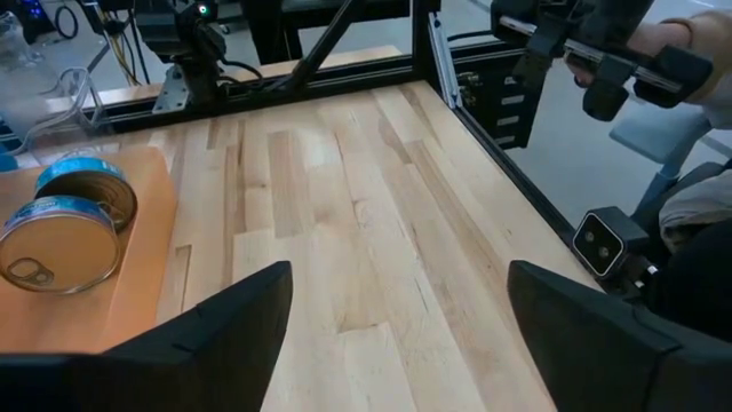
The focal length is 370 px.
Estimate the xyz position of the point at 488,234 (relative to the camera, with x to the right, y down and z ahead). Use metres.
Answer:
(0.120, 0.025, 0.372)

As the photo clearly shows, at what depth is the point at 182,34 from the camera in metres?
0.494

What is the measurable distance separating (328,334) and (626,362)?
0.859ft

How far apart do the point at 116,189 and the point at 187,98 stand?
257mm

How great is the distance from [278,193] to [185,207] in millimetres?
109

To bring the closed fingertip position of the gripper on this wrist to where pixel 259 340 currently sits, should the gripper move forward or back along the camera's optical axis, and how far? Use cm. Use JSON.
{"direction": "back", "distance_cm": 2.8}

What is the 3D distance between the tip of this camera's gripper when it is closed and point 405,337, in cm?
20.6

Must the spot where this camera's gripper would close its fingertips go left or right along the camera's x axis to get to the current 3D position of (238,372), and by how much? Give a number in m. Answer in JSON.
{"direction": "left", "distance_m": 0.036}

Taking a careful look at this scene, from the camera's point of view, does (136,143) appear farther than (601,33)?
Yes

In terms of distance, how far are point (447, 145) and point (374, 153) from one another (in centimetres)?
9.7

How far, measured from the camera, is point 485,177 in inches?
17.16

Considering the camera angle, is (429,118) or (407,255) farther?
(429,118)

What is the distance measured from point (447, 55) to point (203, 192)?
16.01 inches

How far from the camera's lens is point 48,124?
17.64 inches

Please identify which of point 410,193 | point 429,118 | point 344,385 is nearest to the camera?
point 344,385

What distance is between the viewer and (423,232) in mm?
379

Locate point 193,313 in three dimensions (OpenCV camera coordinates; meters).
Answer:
(-0.034, 0.020, 0.071)

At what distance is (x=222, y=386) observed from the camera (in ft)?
0.217

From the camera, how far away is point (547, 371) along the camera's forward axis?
0.290 ft

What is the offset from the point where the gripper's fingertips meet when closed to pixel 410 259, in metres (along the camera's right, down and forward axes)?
(0.029, 0.028, 0.246)

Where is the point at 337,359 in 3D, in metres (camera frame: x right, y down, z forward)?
(-0.024, 0.117, 0.287)

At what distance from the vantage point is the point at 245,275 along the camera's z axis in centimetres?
35.4

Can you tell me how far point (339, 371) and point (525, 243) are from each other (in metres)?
0.212

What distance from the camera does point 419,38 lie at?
1.950ft

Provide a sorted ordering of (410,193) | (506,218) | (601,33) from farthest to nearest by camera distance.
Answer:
(410,193), (506,218), (601,33)

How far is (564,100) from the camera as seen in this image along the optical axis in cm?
216.7

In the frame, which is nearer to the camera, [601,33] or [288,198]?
[601,33]
